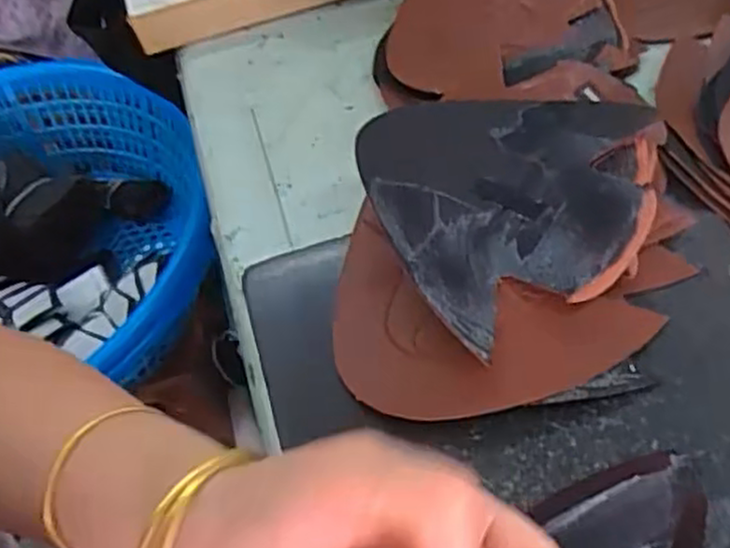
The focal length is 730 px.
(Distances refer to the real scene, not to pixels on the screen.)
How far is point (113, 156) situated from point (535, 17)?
0.610m

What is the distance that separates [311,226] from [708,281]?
0.870 feet

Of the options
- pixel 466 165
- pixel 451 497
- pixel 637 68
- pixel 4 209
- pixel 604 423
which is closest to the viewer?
pixel 451 497

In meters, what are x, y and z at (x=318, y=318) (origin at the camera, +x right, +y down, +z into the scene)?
(-0.027, 0.028, 0.445)

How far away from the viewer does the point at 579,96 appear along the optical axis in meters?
0.471

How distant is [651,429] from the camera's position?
0.365 meters

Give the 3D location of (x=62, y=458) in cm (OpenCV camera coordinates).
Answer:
(-10.8, 6.7, 27.3)

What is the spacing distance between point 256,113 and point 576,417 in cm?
37.0

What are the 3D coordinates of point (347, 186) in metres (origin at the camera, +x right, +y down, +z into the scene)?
(-0.011, -0.063, 0.543)

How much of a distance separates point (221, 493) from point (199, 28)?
52.7 centimetres

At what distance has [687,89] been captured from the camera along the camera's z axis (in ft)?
1.715

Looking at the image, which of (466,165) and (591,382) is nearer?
(591,382)

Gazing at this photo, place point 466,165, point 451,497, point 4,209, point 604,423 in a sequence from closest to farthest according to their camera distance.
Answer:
point 451,497 < point 604,423 < point 466,165 < point 4,209

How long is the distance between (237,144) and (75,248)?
1.264 feet

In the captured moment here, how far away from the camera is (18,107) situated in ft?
3.220

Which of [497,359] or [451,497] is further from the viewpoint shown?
[497,359]

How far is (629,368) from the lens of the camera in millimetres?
382

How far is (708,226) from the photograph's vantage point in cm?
43.6

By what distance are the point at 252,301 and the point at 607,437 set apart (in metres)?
0.227

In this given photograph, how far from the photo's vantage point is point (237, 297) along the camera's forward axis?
51.6 cm

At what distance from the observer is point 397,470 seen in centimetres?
19.4

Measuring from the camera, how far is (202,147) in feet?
1.968
